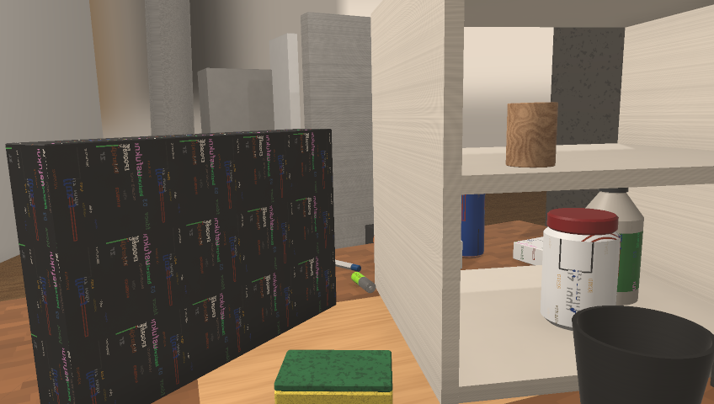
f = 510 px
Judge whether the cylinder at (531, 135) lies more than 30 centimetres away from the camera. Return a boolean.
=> True
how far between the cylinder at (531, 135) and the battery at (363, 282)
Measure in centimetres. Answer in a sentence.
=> The cylinder at (531, 135) and the battery at (363, 282) are 32.2 centimetres apart.
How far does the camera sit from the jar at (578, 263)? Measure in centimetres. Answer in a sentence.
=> Looking through the camera, the jar at (578, 263) is about 47.1 centimetres away.
